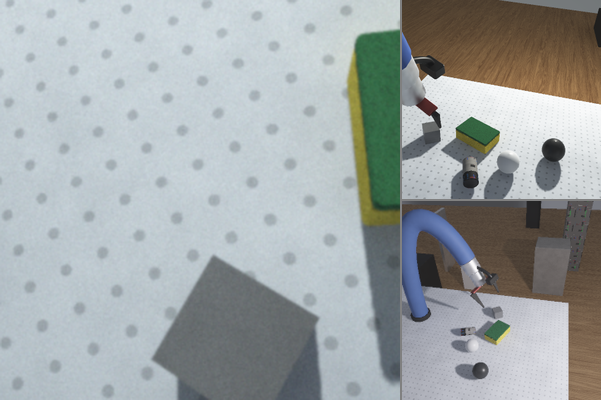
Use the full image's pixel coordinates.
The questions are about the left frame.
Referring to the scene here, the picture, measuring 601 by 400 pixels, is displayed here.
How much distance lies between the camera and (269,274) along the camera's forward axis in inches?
7.75

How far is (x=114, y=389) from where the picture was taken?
0.197m

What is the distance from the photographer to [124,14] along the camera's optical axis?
0.776 feet

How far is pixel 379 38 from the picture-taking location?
6.89 inches

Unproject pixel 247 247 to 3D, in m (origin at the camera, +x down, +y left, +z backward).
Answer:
(0.019, -0.019, -0.201)

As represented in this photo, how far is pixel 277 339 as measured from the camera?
15.4 centimetres

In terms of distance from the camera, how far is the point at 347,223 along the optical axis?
19.6 cm

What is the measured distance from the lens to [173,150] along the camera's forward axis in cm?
21.6

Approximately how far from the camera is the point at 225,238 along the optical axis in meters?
0.203

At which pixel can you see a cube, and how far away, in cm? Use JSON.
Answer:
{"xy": [235, 341], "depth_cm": 15.6}

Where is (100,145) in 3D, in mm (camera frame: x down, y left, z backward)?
(-24, 44, -223)
